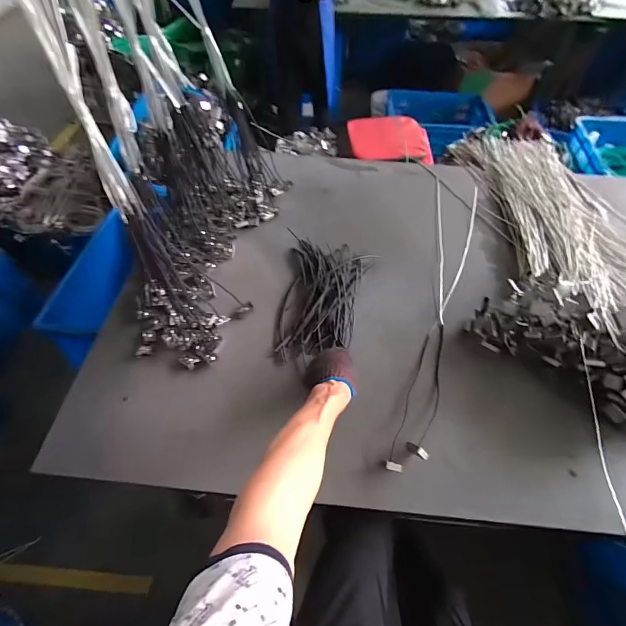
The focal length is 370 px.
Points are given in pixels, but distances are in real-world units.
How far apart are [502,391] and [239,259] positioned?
2.130ft

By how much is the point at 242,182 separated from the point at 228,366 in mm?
529

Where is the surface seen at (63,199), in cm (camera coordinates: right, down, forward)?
(-113.3, -51.6, 166.8)

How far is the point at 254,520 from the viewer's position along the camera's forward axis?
370mm

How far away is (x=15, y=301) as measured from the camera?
5.378 feet

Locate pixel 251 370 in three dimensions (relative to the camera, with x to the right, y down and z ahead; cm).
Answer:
(-12.5, 11.6, 74.3)

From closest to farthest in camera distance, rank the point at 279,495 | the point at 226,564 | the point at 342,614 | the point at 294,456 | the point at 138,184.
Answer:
the point at 226,564
the point at 279,495
the point at 294,456
the point at 342,614
the point at 138,184

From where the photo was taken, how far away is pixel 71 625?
1028 mm

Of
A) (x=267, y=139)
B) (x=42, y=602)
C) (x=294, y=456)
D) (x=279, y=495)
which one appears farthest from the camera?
(x=267, y=139)

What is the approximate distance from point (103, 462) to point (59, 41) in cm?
62.5

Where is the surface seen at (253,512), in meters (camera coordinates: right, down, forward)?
(-0.061, 0.205, 0.376)

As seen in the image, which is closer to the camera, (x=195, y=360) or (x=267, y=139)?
(x=195, y=360)

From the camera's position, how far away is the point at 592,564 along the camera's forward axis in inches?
23.15

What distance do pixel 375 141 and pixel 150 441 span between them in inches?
50.16

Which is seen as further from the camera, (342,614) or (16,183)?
(16,183)

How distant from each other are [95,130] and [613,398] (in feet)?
3.073

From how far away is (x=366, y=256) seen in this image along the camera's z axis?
911 mm

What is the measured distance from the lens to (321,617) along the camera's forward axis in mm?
524

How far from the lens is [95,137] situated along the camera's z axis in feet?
1.564

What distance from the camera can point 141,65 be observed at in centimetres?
61.1

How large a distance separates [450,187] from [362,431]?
81.8 centimetres

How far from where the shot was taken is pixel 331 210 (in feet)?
3.400

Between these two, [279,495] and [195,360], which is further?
[195,360]
